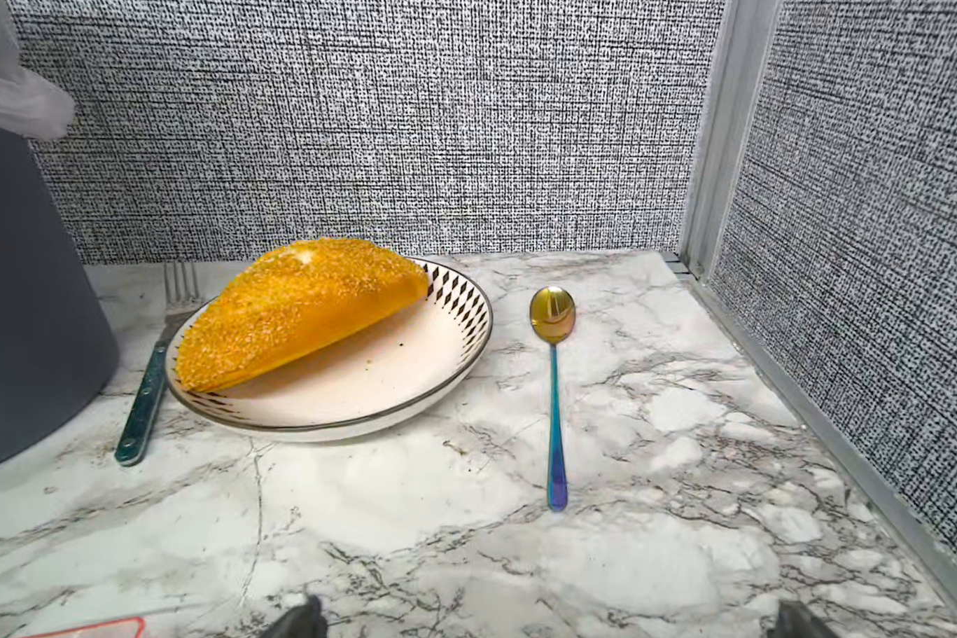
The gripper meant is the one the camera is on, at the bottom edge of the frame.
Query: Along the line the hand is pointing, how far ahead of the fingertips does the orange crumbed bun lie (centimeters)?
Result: 21.5
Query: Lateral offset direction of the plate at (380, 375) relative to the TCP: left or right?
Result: left
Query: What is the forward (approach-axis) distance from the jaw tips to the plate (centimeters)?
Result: 23.3
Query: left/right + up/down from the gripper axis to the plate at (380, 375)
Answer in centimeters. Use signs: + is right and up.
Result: [-12.2, -6.6]
